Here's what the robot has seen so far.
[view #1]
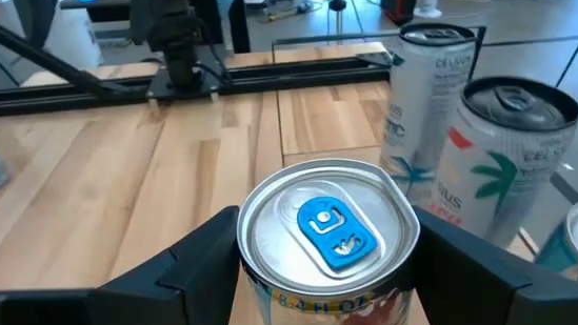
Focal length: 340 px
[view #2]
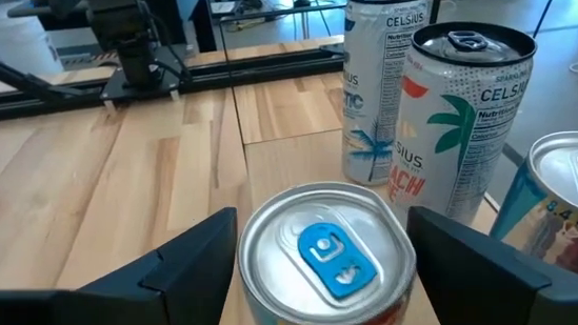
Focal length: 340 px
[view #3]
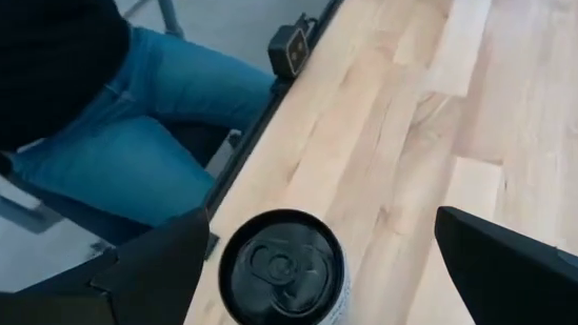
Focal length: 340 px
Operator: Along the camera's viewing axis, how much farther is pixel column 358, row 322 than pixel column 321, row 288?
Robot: 13.0 centimetres
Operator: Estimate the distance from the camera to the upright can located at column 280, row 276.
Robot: 14.2 centimetres
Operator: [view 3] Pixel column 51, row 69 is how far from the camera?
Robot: 54.1 centimetres
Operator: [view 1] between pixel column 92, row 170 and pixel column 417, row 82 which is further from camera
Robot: pixel column 92, row 170
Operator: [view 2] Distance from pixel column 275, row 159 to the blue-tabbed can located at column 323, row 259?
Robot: 26.0 centimetres
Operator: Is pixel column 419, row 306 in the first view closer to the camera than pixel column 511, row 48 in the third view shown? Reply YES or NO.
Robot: YES
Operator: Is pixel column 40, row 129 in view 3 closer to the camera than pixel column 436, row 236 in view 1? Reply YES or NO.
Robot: NO
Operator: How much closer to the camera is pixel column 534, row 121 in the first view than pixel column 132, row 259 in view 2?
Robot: 16.2 centimetres
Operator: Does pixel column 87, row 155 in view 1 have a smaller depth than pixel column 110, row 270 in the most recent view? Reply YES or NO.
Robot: NO
